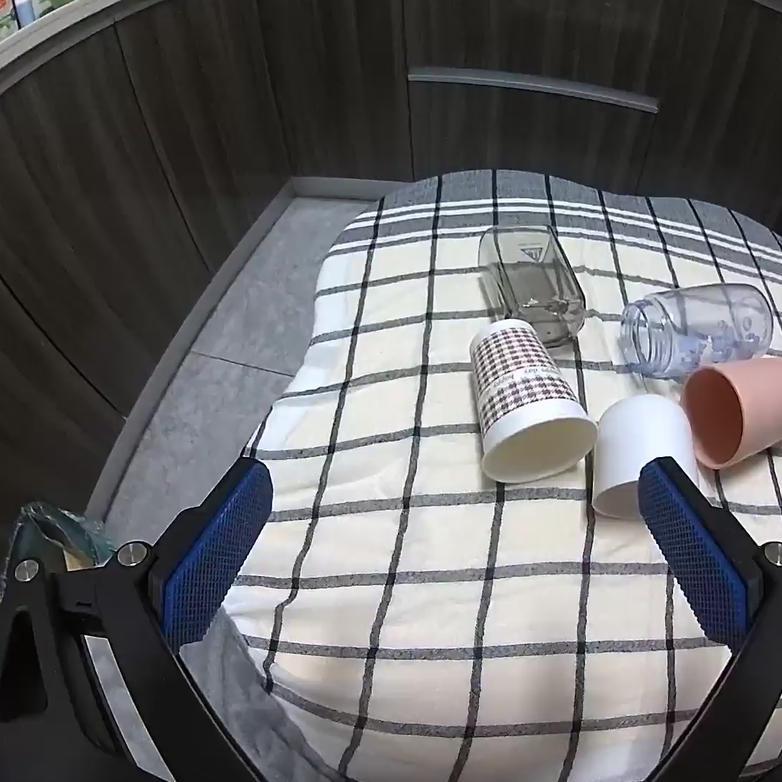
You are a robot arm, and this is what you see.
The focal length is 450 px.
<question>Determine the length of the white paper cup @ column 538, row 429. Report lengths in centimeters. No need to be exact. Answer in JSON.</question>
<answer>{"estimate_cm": 10}</answer>
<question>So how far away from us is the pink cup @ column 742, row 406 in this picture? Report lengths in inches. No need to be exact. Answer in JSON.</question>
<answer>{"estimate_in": 9}</answer>
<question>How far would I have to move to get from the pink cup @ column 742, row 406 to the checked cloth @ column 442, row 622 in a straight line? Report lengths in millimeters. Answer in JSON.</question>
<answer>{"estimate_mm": 225}</answer>
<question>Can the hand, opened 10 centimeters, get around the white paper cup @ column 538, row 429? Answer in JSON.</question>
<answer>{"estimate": true}</answer>
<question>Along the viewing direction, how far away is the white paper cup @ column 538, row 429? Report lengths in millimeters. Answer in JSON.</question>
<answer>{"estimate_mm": 236}</answer>
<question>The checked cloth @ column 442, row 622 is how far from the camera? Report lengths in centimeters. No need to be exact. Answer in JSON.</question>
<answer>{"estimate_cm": 22}</answer>
